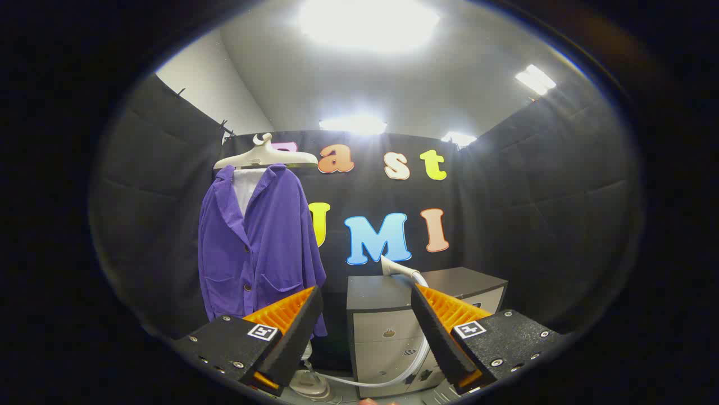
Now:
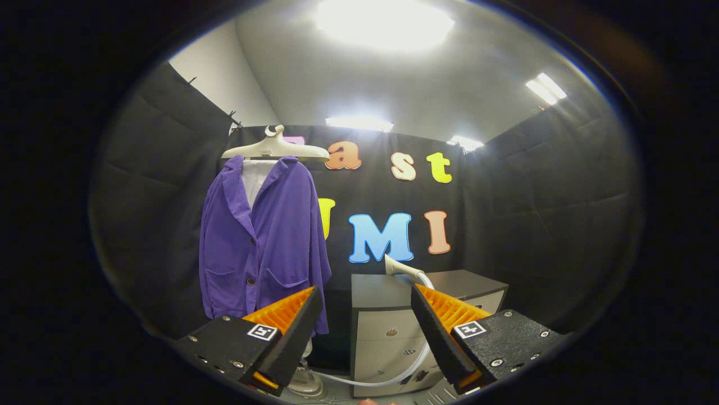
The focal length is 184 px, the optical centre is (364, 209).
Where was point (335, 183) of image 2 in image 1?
[329, 186]
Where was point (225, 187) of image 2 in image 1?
[218, 197]
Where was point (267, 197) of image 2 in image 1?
[258, 205]
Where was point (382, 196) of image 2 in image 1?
[376, 196]
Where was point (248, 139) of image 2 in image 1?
[241, 147]
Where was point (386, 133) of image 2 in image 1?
[379, 133]
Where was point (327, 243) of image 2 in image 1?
[322, 247]
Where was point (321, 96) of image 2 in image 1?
[312, 100]
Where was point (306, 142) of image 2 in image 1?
[298, 147]
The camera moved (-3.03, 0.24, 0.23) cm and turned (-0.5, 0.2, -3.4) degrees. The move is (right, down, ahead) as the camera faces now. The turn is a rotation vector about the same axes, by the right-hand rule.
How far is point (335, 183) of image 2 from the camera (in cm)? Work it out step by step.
Same point in image 1: (329, 186)
Lens distortion: small
Without the rotation = (329, 186) rotated by (0.5, -0.2, 3.4) degrees = (330, 182)
Disparity in x = 330 − 335 = -5 px, too small to triangulate
Depth ≈ 104.1 cm
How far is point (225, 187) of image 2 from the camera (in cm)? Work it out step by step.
Same point in image 1: (218, 197)
Lens distortion: too large to triangulate
Depth ≈ 37.9 cm
